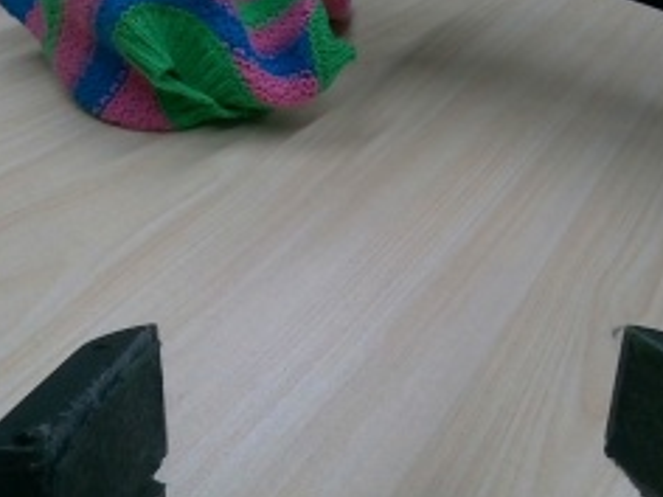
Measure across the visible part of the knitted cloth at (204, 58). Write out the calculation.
True span ≈ 12.3 cm
Edge pixels: (49, 58), (349, 58)
Span in pixels = 349 - 49 = 300 px
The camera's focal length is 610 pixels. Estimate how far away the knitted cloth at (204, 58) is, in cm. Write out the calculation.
Depth = focal length * true span / span in pixels = 610 * 12.3 / 300 = 25.0 cm
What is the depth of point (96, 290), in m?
0.197
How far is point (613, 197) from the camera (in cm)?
26.2
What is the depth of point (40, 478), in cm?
6.5
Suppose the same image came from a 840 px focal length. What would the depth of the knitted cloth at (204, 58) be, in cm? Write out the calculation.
Depth = focal length * true span / span in pixels = 840 * 12.3 / 300 = 34.4 cm
